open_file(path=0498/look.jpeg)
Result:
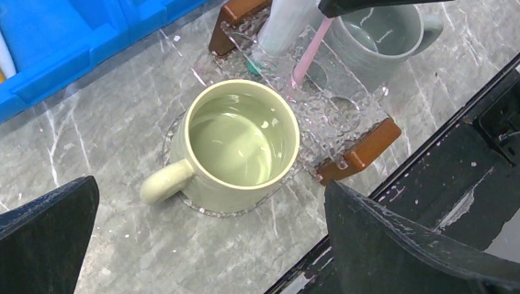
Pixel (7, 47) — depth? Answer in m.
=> 0.357
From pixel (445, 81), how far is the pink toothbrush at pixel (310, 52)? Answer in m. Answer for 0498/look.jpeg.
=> 0.252
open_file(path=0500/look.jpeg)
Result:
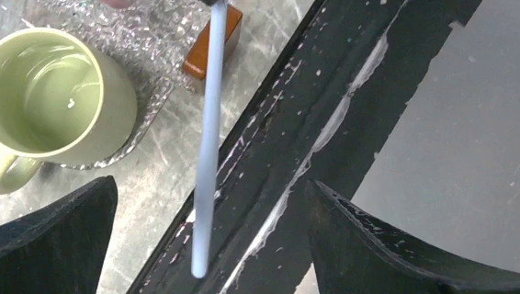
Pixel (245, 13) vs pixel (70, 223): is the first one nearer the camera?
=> No.
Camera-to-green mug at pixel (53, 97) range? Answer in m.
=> 0.341
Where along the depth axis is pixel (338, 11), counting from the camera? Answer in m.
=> 0.376
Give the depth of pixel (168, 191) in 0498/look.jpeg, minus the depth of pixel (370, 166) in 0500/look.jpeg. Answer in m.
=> -0.073
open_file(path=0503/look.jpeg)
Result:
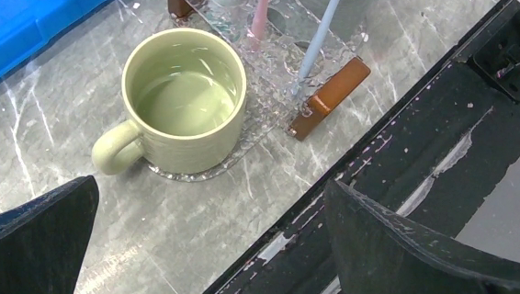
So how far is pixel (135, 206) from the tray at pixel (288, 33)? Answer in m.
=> 0.201
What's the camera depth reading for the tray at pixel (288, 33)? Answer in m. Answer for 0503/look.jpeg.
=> 0.342
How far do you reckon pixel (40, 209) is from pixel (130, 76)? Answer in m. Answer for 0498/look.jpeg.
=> 0.307
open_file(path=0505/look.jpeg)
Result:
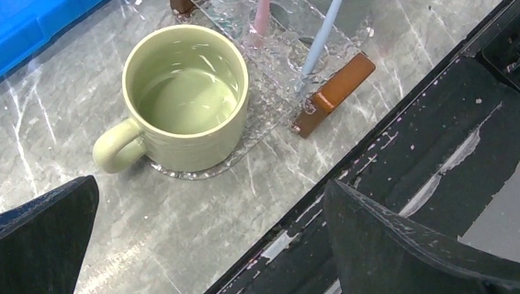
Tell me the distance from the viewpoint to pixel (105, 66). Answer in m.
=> 0.370
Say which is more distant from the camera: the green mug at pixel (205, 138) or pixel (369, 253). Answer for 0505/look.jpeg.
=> green mug at pixel (205, 138)
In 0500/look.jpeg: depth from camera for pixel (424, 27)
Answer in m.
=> 0.381
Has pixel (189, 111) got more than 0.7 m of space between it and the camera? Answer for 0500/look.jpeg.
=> No.
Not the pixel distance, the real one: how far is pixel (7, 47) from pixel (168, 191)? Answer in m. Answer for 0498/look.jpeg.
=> 0.223
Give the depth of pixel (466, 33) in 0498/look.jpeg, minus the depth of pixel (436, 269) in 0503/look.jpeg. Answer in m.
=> 0.461
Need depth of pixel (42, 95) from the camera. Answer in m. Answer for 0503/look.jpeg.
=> 0.354
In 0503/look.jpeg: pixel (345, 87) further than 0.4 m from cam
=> No.
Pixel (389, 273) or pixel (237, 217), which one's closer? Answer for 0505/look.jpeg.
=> pixel (389, 273)
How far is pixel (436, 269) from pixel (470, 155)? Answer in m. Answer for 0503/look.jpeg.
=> 0.381
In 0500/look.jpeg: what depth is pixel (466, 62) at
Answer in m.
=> 0.385
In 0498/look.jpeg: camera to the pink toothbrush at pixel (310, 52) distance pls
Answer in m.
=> 0.330
